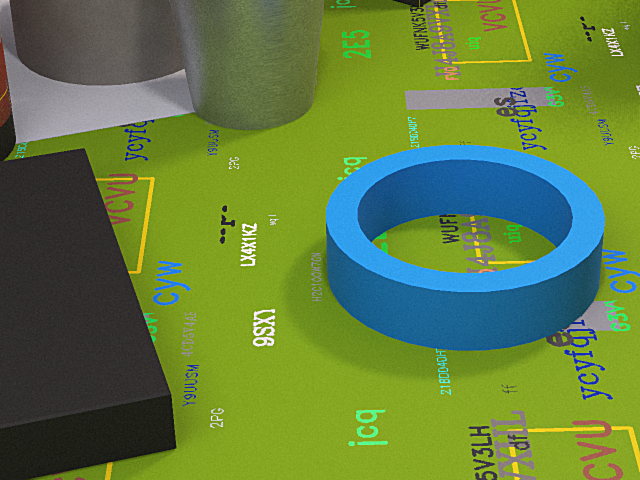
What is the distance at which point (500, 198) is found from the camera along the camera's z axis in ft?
1.977

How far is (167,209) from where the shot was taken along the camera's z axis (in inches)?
24.36

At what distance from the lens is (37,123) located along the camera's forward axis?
26.75 inches

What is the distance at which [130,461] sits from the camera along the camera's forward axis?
1.621ft

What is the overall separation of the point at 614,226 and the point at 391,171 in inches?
3.43

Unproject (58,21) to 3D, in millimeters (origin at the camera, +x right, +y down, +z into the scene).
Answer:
(-114, -95, 694)

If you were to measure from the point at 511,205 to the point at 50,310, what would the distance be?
0.182 metres

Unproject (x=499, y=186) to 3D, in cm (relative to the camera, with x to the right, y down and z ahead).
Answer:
(6.7, -2.0, 60.0)

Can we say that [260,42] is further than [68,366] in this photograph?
Yes

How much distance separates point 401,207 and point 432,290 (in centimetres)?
8.1

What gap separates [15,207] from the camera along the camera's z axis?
57.9cm

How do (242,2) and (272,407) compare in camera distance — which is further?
(242,2)

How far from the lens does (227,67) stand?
0.651 meters

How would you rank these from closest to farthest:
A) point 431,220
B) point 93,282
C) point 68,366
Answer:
point 68,366, point 93,282, point 431,220

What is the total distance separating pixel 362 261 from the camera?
0.541 m

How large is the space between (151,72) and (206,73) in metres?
0.058

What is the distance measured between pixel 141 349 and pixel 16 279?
62mm

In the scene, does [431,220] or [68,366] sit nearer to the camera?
[68,366]

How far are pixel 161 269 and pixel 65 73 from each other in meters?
0.160

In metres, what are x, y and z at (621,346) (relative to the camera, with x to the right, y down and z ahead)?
(0.101, 0.036, 0.538)

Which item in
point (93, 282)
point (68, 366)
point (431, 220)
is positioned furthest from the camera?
point (431, 220)

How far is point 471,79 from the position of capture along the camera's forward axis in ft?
2.311

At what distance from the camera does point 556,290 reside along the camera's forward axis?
53.5 centimetres
